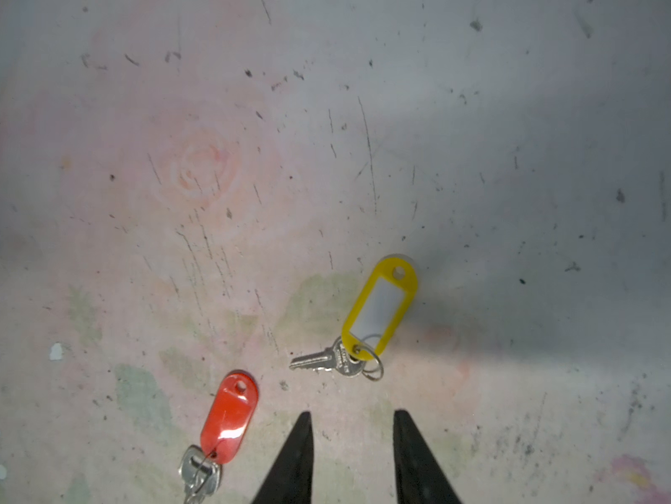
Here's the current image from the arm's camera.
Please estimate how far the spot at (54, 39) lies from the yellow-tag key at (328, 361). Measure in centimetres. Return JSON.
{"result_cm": 23.0}
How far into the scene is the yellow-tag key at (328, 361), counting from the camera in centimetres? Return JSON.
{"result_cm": 14.1}
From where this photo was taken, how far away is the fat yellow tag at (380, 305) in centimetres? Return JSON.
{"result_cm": 13.4}
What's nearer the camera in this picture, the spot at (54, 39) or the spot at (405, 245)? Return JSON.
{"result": "spot at (405, 245)"}
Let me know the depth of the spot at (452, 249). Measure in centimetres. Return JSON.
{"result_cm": 12.7}
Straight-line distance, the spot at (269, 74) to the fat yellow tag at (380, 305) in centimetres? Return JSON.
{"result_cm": 12.0}
